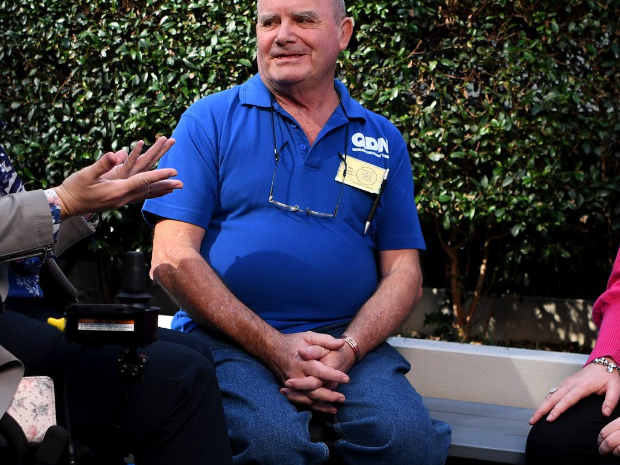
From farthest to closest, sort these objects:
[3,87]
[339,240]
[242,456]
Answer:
[3,87]
[339,240]
[242,456]

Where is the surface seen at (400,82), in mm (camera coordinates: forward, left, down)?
(3802, -327, -538)

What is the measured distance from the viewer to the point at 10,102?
14.3 feet

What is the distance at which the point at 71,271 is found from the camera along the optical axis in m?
5.08

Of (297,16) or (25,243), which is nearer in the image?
(25,243)

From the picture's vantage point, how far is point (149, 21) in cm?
416

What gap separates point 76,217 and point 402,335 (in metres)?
2.33

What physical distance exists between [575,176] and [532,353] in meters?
0.93

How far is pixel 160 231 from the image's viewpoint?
2.62 metres

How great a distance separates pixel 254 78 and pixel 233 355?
785 mm

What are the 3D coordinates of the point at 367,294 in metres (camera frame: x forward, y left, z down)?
(2.72, -0.15, 0.16)

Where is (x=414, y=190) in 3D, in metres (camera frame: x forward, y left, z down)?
(3.79, -0.38, -0.15)

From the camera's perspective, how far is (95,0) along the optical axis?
4.24 m

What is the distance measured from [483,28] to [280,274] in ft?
5.30

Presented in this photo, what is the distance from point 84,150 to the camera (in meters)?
4.22

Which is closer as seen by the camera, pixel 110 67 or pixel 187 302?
pixel 187 302

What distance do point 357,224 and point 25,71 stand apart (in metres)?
2.22

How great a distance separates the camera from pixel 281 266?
8.49ft

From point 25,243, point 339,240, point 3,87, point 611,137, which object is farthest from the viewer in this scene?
point 3,87

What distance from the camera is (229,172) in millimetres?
2659

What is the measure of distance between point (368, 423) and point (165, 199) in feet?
2.53

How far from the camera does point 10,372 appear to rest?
169cm
